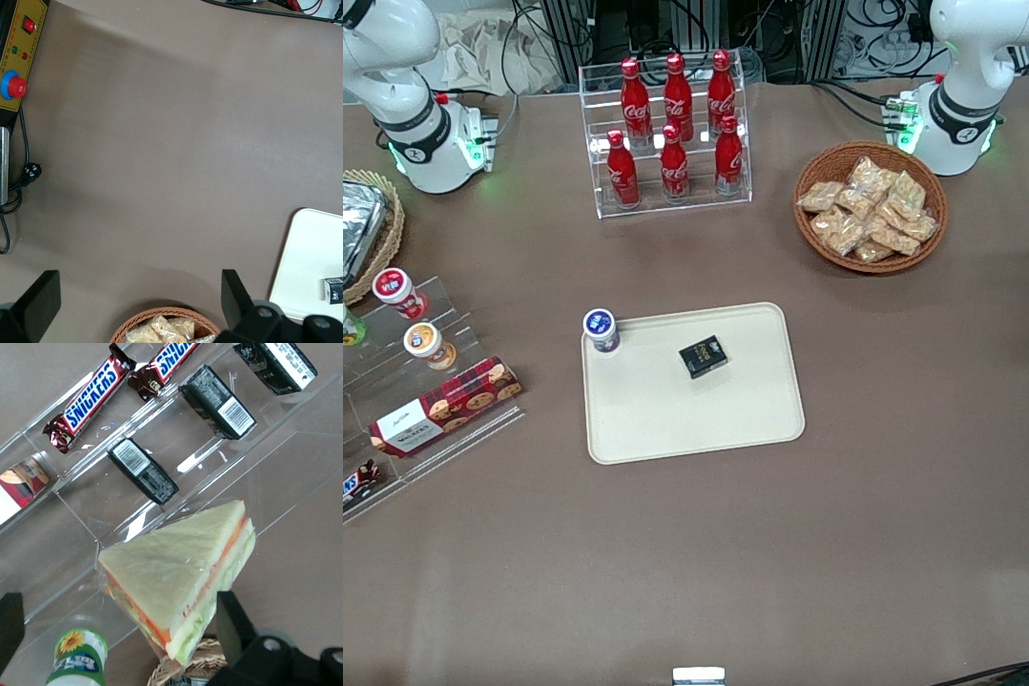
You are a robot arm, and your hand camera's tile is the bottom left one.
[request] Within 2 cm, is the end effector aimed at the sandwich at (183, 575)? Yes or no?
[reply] no
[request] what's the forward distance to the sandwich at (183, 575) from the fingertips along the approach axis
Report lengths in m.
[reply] approximately 0.079 m
